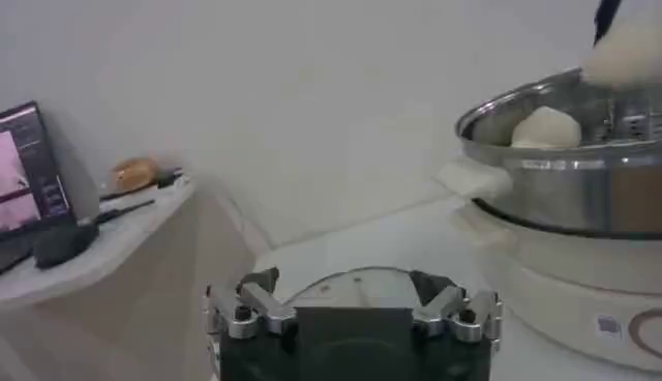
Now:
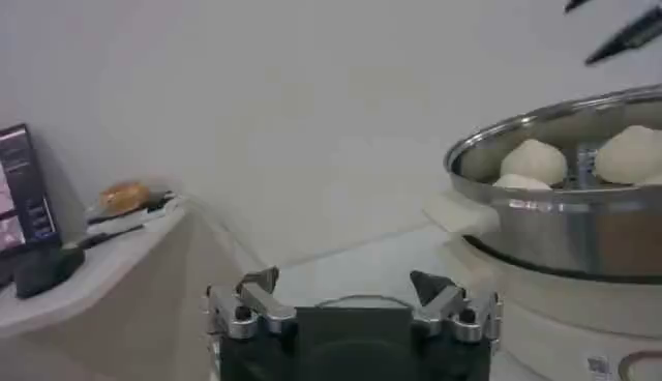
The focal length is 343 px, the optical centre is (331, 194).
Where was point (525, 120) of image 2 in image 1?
[539, 88]
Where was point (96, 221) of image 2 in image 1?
[108, 197]
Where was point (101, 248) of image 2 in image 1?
[114, 224]
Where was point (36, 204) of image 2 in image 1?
[50, 182]
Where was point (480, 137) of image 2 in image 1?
[492, 105]
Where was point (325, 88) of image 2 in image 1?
[332, 61]
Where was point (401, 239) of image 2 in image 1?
[410, 214]
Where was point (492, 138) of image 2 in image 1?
[505, 106]
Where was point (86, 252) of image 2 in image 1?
[100, 227]
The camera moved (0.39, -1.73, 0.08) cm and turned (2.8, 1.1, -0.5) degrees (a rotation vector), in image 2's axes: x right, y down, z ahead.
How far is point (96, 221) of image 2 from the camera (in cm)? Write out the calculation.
In image 1: (108, 197)
Lens distortion: small
Corrected for the turn = (108, 197) rotated by (-2.8, -1.1, 0.5) degrees = (98, 212)
Shift in y = 212 − 221 = -9 px, too small to triangulate
Depth by eye ≈ 67.4 cm
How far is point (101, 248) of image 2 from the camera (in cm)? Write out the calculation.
In image 1: (114, 224)
Lens distortion: small
Corrected for the turn = (114, 224) rotated by (-2.8, -1.1, 0.5) degrees = (103, 239)
Shift in y = 239 − 248 = -9 px, too small to triangulate
Depth by eye ≈ 58.1 cm
